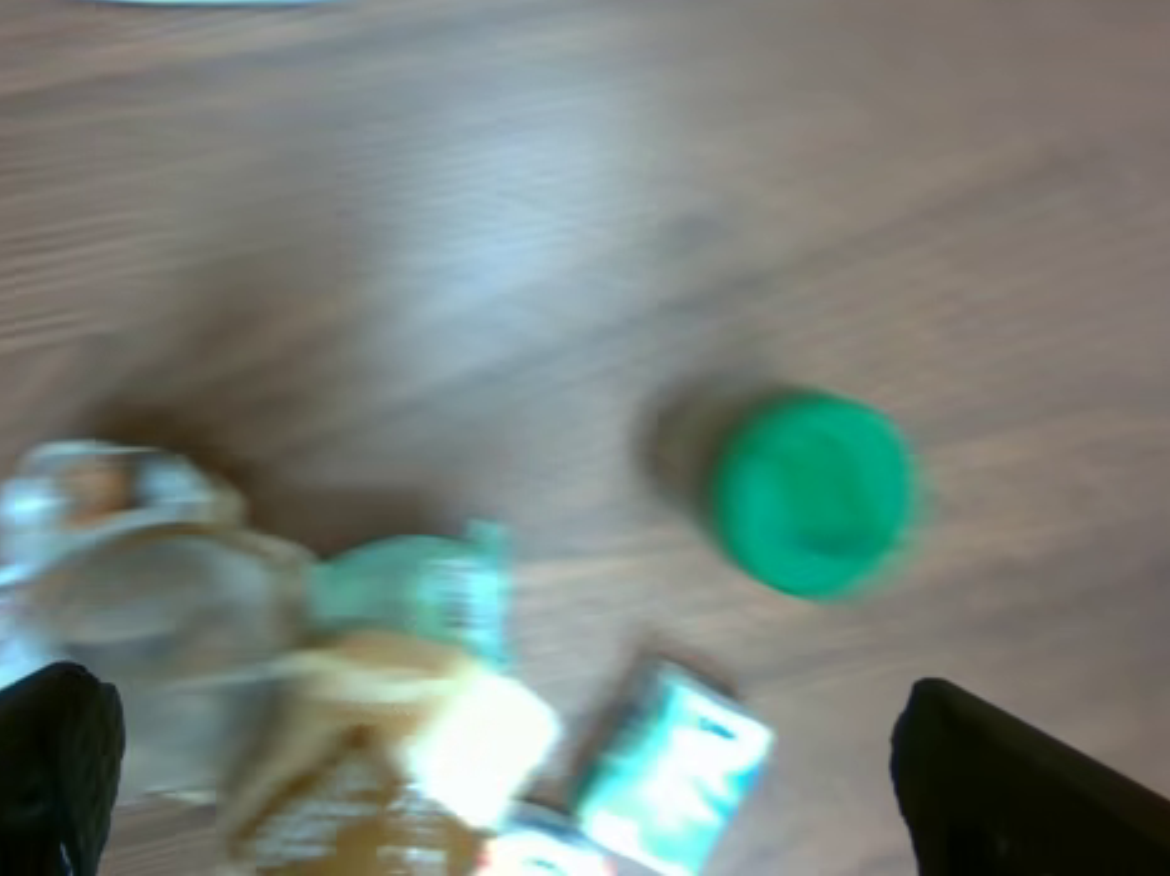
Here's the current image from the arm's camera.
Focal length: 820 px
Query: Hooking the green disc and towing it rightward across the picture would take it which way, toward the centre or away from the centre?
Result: away from the centre
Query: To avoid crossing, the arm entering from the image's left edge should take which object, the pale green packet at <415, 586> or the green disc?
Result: the pale green packet
